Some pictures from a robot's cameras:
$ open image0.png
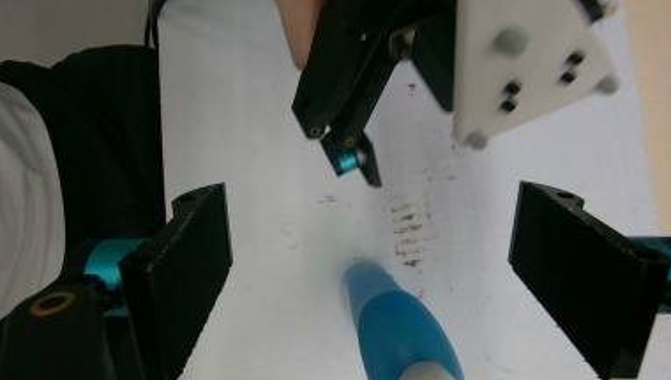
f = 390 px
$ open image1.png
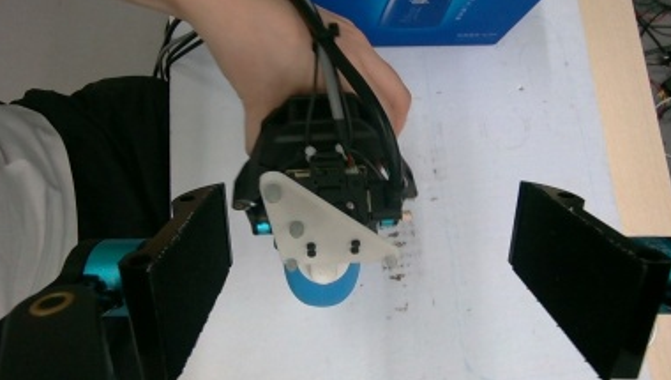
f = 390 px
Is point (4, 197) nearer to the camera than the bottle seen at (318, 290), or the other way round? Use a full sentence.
Measured from the camera, the closer of the bottle seen at (318, 290) and point (4, 197) is the bottle seen at (318, 290).
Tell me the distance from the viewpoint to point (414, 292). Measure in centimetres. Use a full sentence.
The photo places point (414, 292) at a depth of 41.7 cm.
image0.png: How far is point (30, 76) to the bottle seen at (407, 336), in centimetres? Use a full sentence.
A string stretched from point (30, 76) to the bottle seen at (407, 336) would measure 44.1 cm.
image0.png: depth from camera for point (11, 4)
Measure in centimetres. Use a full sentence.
Point (11, 4) has a depth from the camera of 107.1 cm.
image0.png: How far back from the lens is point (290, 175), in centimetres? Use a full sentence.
Point (290, 175) has a depth from the camera of 38.4 cm.
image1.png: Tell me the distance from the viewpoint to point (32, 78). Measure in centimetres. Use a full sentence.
In camera coordinates, point (32, 78) has a depth of 111.3 cm.
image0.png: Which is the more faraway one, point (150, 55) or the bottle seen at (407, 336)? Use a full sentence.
Comparing point (150, 55) with the bottle seen at (407, 336), the object at greater depth is point (150, 55).
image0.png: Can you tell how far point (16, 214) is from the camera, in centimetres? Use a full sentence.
Seen from the camera, point (16, 214) lies at a depth of 32.4 cm.
